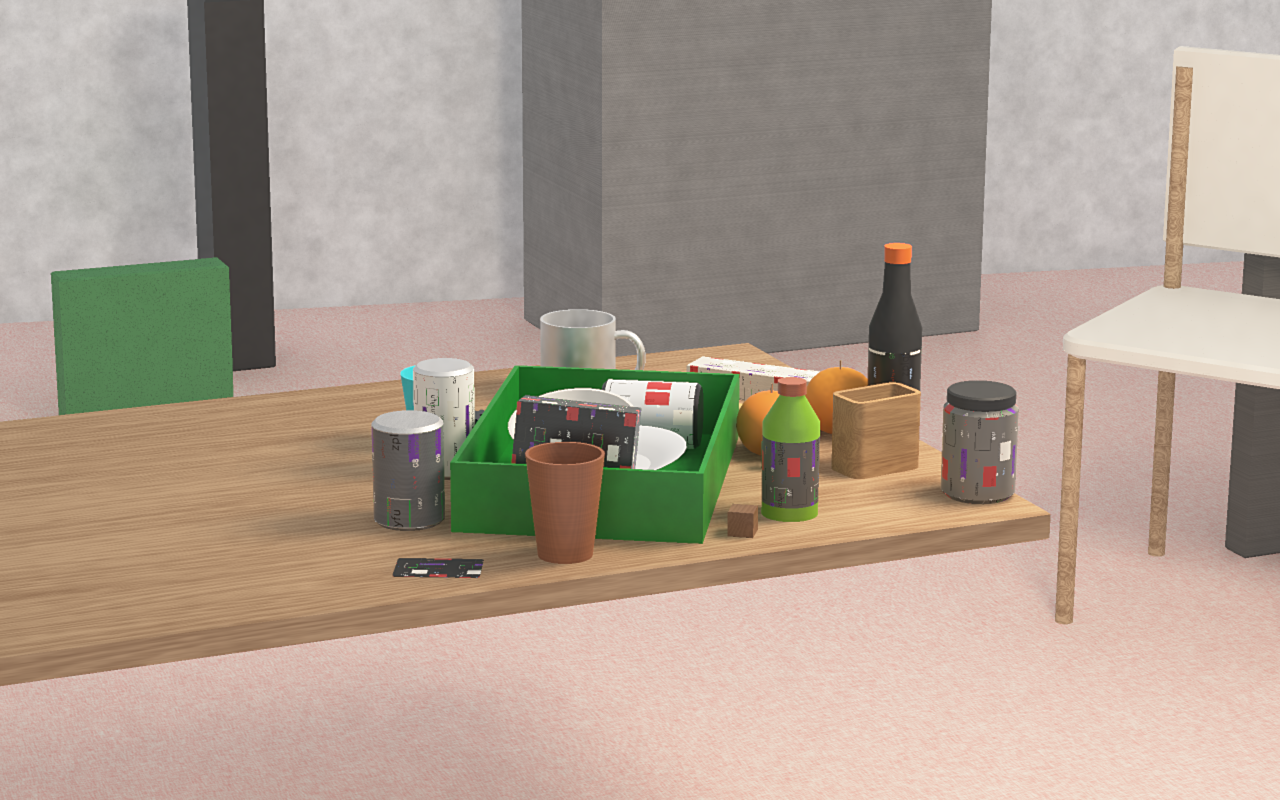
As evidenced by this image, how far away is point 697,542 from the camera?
9.180 ft

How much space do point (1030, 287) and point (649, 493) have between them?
3758 mm

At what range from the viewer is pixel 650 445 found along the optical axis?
299.9 cm

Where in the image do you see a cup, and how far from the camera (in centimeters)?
(565, 499), 271.0 centimeters

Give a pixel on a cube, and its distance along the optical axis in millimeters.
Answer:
[742,521], 2813 millimeters

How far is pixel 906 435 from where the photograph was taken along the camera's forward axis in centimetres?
302.6

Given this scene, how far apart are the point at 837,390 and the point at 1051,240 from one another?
353.6cm

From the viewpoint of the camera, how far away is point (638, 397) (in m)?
3.060

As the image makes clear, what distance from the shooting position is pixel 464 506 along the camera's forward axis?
282.0cm

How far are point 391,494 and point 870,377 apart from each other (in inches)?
23.55

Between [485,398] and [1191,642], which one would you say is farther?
[1191,642]

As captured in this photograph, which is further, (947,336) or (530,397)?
(947,336)

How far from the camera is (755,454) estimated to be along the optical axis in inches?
121.84

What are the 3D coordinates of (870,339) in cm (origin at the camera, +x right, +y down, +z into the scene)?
(25.9, -6.8, 309.2)

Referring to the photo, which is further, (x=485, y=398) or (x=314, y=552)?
(x=485, y=398)

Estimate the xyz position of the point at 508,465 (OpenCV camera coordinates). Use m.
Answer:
(-0.134, 0.067, 2.802)

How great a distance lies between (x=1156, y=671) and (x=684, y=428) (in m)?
1.324

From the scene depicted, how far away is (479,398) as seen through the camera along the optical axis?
3.309m

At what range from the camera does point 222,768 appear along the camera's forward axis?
147.34 inches
